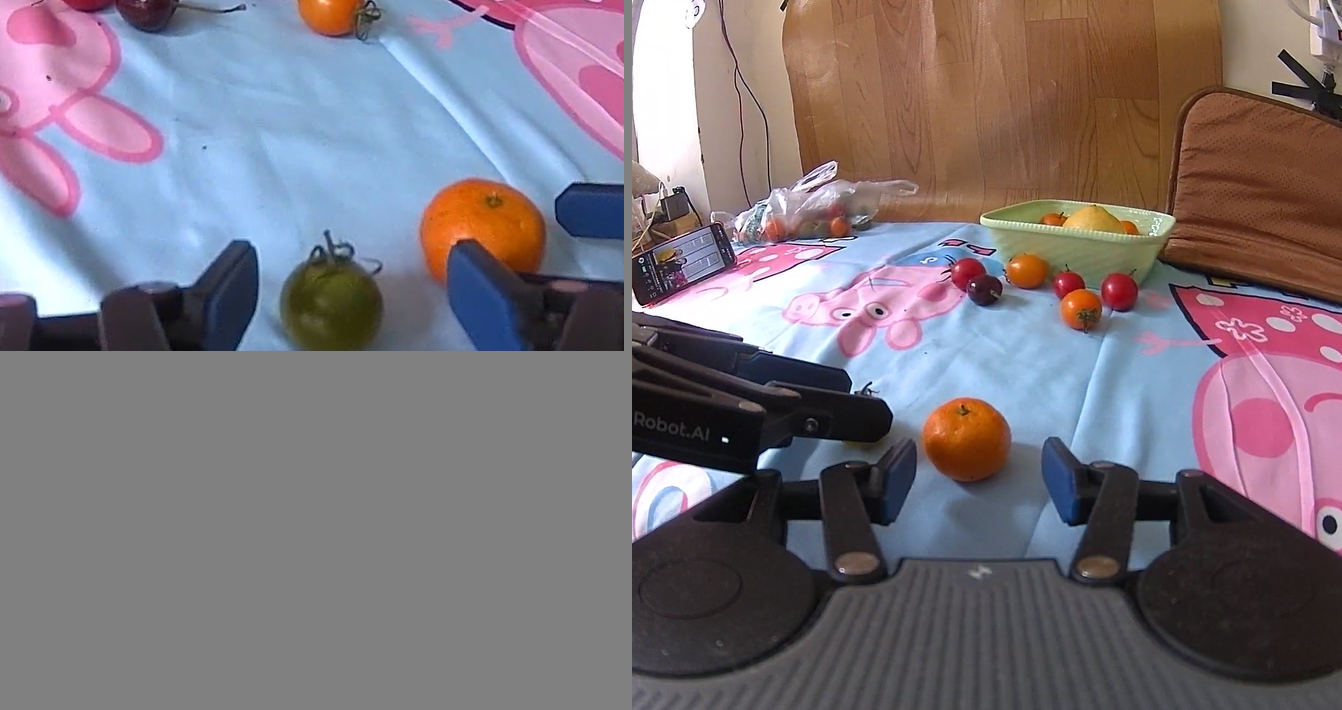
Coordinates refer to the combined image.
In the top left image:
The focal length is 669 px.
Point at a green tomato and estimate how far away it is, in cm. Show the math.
Pixel: (331, 307)
Opposite edges: (290, 274), (376, 334)
Apparent size = sqrt((376 - 290)^2 + (334 - 274)^2) = 105 px
True size: about 2.5 cm
Depth = focal length * true size / apparent size = 669 * 2.5 / 105 = 15.9 cm
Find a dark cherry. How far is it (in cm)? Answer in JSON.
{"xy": [147, 3], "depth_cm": 26.4}
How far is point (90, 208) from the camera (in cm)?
18.4
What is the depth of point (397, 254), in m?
0.199
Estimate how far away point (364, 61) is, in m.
0.287
